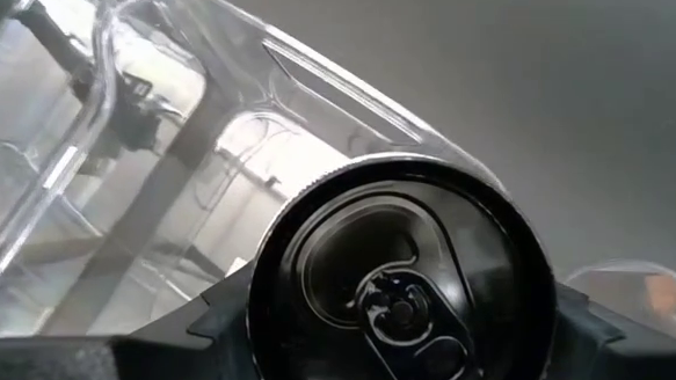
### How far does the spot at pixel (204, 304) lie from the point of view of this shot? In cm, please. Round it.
around 7 cm

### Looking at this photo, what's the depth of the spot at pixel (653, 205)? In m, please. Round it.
around 0.22 m

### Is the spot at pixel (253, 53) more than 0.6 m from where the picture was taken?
no

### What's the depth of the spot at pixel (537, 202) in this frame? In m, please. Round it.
around 0.23 m

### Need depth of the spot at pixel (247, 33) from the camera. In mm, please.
around 253 mm

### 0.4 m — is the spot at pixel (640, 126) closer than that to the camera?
yes

